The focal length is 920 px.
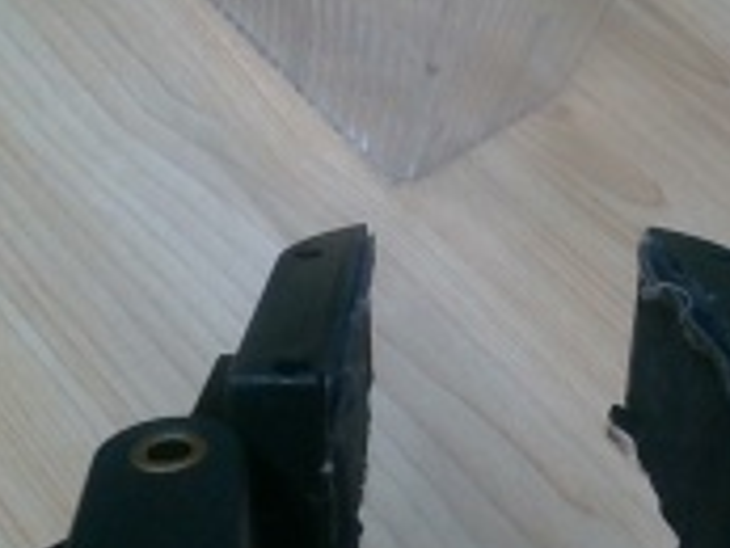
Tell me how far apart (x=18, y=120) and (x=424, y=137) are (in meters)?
0.114

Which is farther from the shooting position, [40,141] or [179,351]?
[40,141]

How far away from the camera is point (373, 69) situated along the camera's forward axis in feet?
0.793

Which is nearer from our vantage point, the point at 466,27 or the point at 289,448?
the point at 289,448

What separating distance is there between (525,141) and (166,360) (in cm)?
13.0

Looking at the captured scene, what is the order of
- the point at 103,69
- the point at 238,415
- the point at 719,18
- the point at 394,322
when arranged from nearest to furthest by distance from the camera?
the point at 238,415 < the point at 394,322 < the point at 103,69 < the point at 719,18

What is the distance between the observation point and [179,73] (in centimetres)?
27.9

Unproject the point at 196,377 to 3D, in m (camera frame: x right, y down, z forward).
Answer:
(-0.041, 0.025, 0.228)

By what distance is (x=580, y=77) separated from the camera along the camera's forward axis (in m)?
0.304

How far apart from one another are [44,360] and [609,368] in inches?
5.74

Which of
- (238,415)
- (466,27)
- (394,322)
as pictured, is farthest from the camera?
(394,322)

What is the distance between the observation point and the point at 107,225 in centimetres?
24.7

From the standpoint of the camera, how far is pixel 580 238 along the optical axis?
0.269 meters

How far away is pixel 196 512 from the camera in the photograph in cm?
6.6

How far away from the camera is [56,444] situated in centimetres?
21.5

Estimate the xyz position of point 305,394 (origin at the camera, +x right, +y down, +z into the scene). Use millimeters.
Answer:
(-5, 10, 77)

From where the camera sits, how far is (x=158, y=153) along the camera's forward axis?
0.262 m

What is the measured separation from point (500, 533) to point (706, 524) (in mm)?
142

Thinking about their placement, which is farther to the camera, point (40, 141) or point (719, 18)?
point (719, 18)

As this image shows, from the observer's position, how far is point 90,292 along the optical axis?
9.30 inches

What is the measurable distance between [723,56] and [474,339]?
0.157 m

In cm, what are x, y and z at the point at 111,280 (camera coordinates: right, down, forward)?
(-6.5, 0.2, 23.9)

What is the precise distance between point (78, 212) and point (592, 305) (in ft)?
0.471
